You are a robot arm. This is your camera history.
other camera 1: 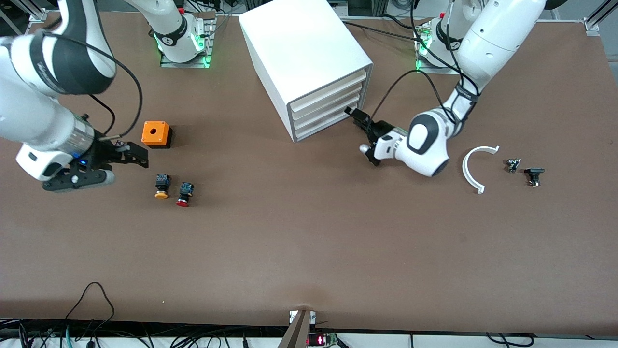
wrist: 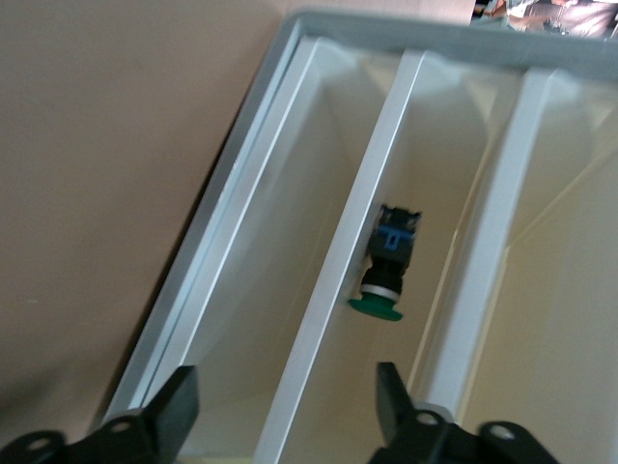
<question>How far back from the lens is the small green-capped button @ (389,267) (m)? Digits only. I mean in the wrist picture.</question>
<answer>0.238</answer>
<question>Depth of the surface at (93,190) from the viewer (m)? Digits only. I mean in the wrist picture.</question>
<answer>0.150</answer>
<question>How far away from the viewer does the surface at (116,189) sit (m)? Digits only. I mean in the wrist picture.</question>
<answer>0.161</answer>
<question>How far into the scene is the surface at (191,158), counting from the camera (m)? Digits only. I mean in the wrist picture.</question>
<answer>0.198</answer>
